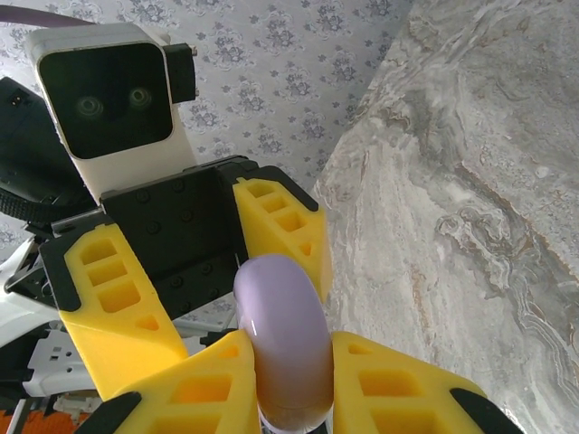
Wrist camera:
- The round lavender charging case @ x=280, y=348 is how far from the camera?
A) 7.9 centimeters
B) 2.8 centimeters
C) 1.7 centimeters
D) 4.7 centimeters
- A) 7.9 centimeters
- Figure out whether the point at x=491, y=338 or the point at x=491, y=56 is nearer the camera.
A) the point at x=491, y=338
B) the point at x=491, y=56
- A) the point at x=491, y=338
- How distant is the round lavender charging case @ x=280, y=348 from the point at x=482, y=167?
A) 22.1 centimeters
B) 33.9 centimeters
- B) 33.9 centimeters
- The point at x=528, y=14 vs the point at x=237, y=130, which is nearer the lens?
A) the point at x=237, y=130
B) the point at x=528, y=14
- B) the point at x=528, y=14
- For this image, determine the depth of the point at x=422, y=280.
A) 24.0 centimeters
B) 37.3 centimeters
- B) 37.3 centimeters
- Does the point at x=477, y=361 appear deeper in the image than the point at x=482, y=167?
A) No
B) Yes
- A) No
